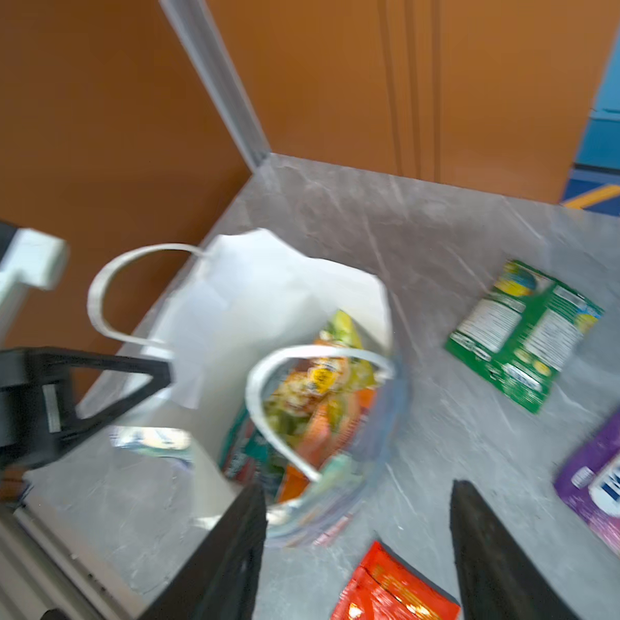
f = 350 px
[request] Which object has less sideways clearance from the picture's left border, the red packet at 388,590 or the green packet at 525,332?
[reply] the red packet
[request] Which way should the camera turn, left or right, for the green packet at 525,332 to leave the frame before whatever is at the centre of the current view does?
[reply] left
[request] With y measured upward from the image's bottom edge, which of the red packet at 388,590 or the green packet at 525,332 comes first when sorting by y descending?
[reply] the green packet
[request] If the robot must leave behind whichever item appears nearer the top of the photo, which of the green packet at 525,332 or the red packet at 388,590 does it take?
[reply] the red packet
